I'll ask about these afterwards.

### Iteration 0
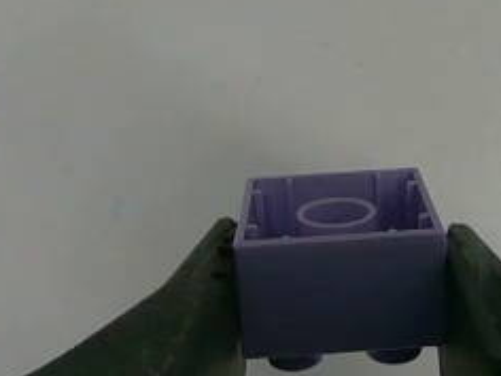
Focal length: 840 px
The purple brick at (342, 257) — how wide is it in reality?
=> 3.2 cm.

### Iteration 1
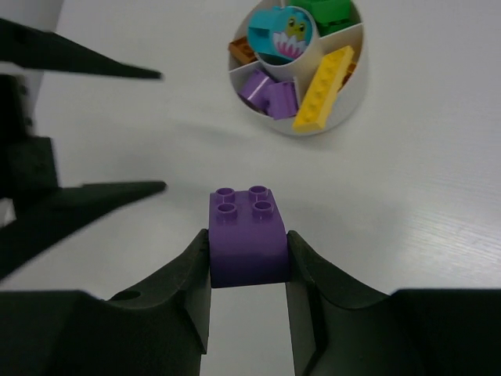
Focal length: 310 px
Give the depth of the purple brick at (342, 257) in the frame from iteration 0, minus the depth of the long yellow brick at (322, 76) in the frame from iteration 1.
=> -17.9 cm.
